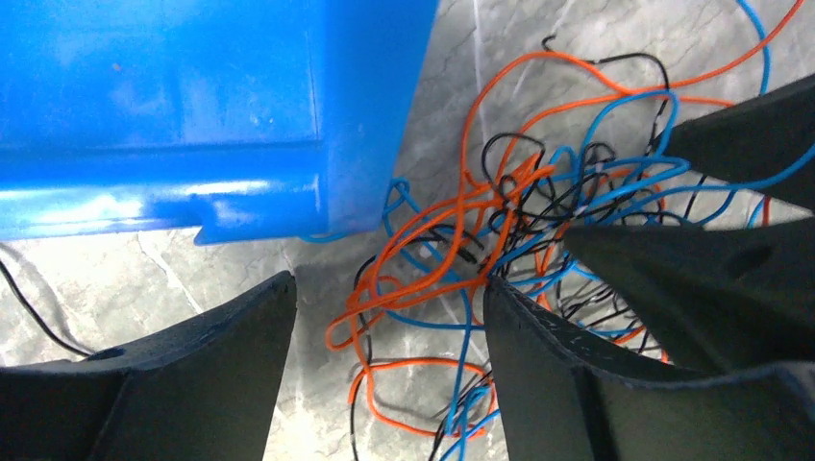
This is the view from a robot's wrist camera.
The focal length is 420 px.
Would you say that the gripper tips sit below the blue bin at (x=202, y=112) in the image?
Yes.
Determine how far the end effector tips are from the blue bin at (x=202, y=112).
83 millimetres.
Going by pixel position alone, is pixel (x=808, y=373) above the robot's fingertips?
No.
